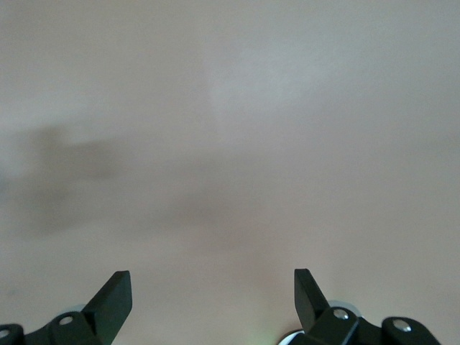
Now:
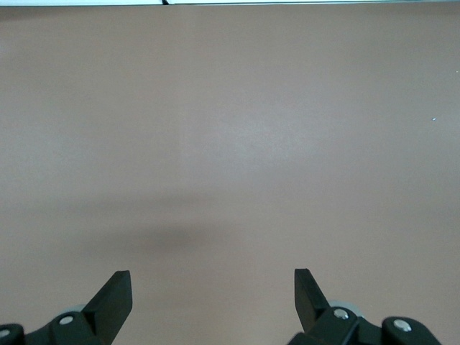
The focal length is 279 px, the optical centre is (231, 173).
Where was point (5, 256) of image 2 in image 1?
[64, 222]
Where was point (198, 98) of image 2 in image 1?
[219, 25]
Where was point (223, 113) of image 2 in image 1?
[249, 38]
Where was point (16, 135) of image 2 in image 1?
[41, 103]
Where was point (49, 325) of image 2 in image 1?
on the gripper
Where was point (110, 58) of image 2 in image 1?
out of view
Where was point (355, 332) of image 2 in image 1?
on the gripper
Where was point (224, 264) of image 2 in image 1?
[274, 199]
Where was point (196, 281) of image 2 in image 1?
[248, 219]
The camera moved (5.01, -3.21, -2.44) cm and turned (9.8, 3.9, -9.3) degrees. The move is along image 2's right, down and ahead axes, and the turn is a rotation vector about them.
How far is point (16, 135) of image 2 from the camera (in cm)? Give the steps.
In image 1: (41, 103)
Lens distortion: small
Corrected for the turn = (41, 103) rotated by (-9.8, -3.9, 9.3) degrees = (30, 118)
Parallax in y = 118 - 135 = -17 px
Pixels from centre = 118 - 173 = -55 px
Depth = (focal length * move down - pixels from centre * move ahead) / parallax = (279 * (-3.21) - (-55) * (-2.44)) / (-17) = (-895.59 - 134.2) / (-17) = -1029.79 / (-17) = 60.6 cm
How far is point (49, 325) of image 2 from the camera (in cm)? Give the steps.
In image 1: it moves with the camera, so can't triangulate
Depth by eye: about 10.1 cm
